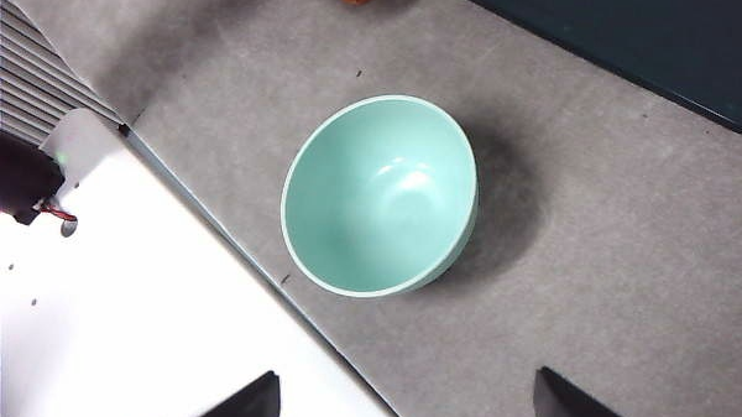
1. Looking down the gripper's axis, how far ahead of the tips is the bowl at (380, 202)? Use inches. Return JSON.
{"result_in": 9.8}
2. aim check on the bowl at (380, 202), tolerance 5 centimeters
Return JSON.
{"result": true}
